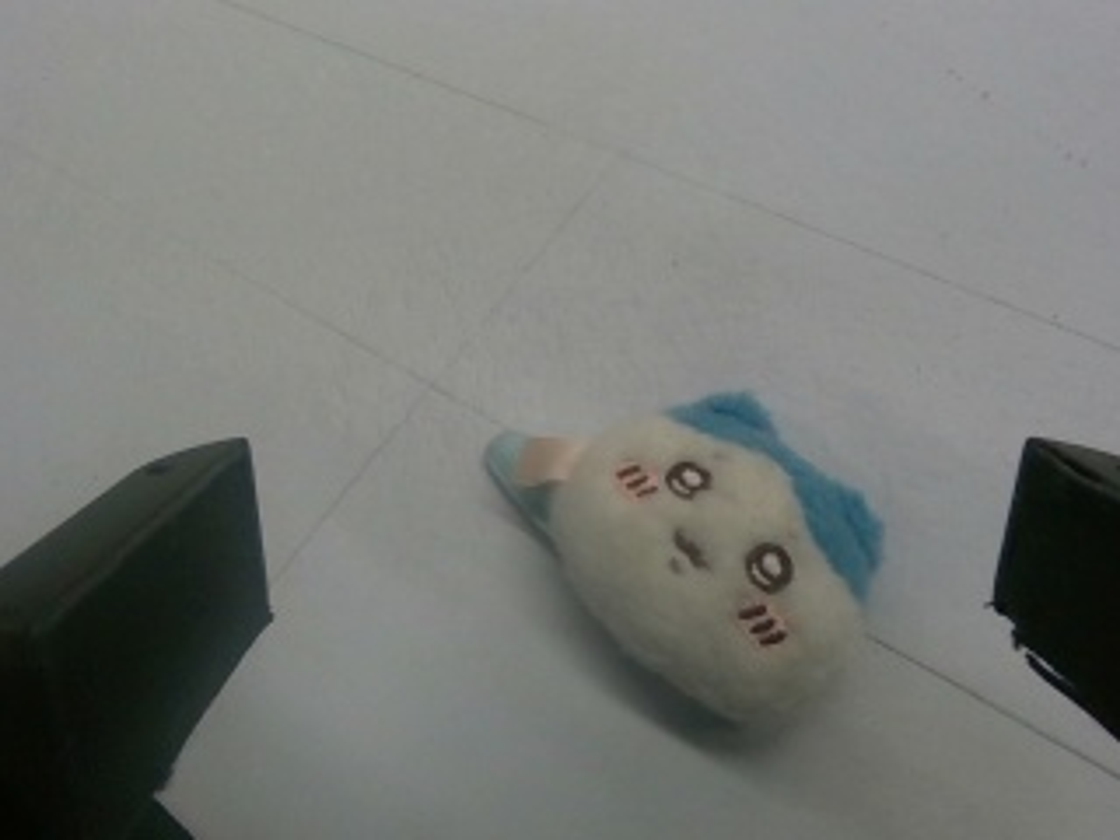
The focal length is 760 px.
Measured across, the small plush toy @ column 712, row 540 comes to 6.0 cm.
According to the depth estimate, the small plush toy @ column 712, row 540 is 13.6 cm from the camera.
